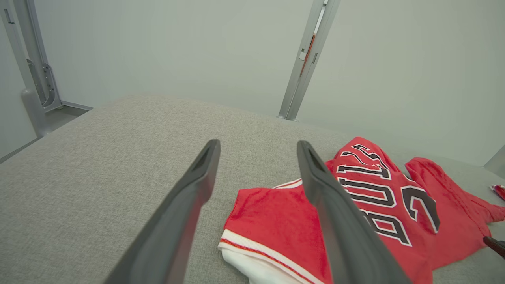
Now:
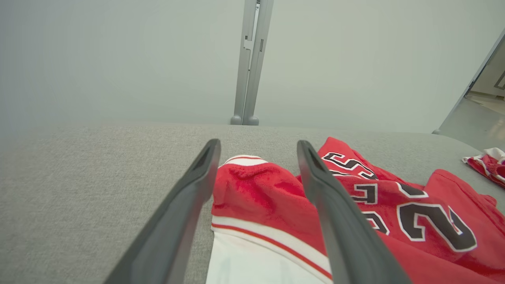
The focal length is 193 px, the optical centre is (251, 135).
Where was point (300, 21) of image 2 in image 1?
[354, 40]
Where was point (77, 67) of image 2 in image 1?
[165, 55]
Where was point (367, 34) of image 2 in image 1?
[417, 59]
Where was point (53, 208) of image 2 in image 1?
[169, 140]
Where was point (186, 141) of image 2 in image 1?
[248, 120]
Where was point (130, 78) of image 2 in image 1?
[202, 70]
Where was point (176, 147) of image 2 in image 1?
[241, 122]
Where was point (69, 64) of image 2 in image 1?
[160, 52]
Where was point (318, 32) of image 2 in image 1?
[369, 52]
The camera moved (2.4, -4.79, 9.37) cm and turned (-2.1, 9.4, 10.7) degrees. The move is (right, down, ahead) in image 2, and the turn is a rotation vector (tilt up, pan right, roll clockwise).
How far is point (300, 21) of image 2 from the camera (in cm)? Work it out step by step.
In image 1: (354, 40)
Lens distortion: small
With the camera's turn undone = (354, 40) rotated by (2.1, -9.4, -10.7) degrees = (299, 23)
Shift in y = 23 - 21 = 2 px, too small to triangulate
Depth ~ 56.6 cm
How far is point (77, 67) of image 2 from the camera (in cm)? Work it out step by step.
In image 1: (165, 55)
Lens distortion: too large to triangulate
Depth ~ 53.8 cm
